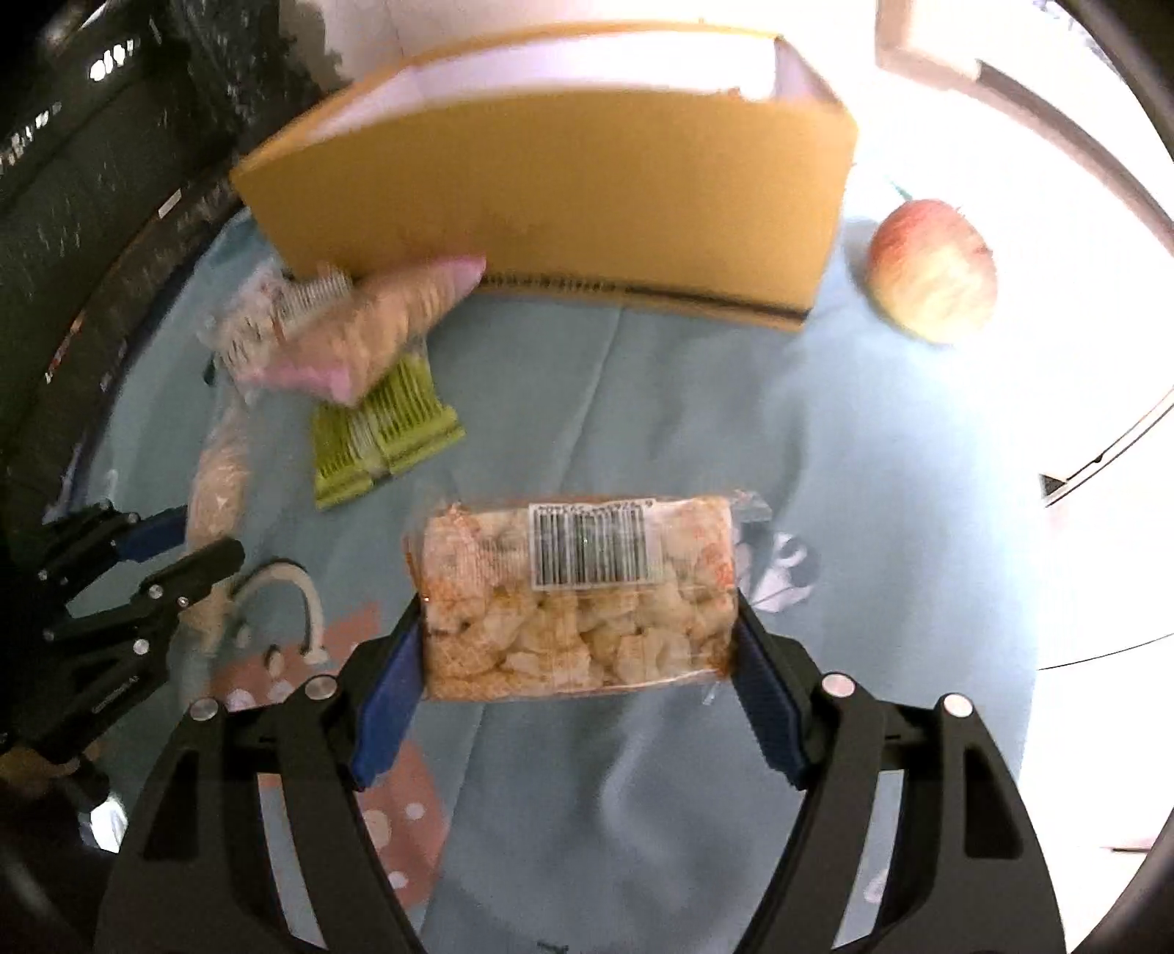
[request] depth of the small orange snack @ (577, 597)
In mm, please. Format: JSON
[reply] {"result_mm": 99}
[request] Please check if the small orange snack @ (577, 597)'s width goes beyond 70 millimetres. Format: JSON
[reply] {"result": false}
[request] What's the as-the-crow-flies distance from the small orange snack @ (577, 597) to the apple @ (931, 276)? In mm, please. Format: JSON
[reply] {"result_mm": 207}
